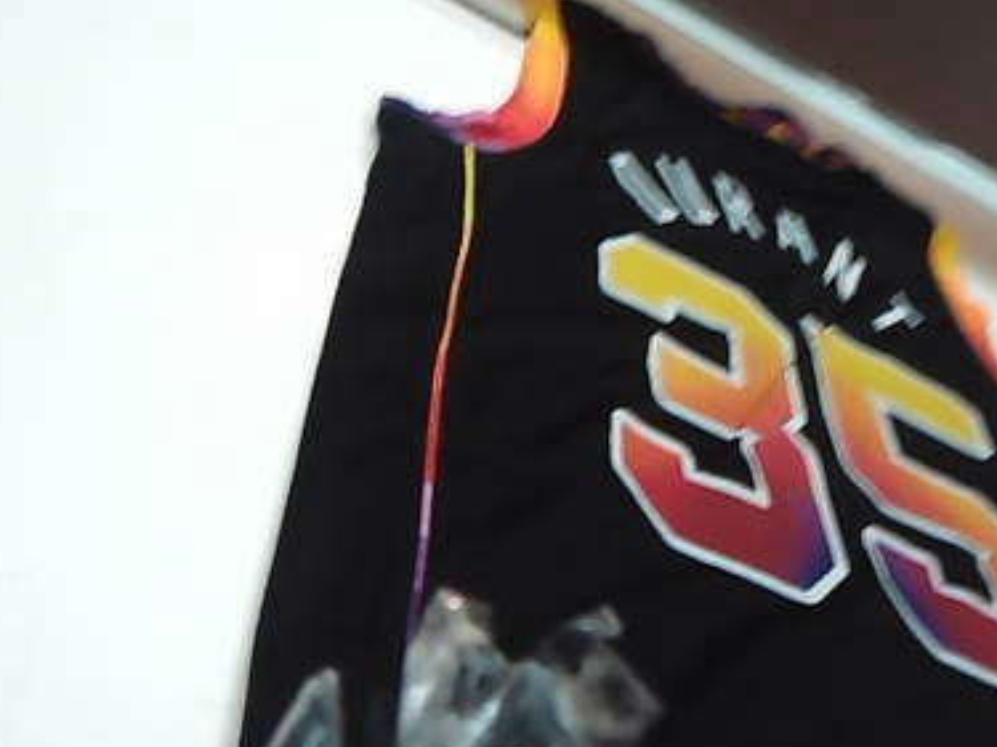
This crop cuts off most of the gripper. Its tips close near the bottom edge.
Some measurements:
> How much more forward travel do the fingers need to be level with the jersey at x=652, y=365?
Around 32.5 cm
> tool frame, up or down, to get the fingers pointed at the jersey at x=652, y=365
Down
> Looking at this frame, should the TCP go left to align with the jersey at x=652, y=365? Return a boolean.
False
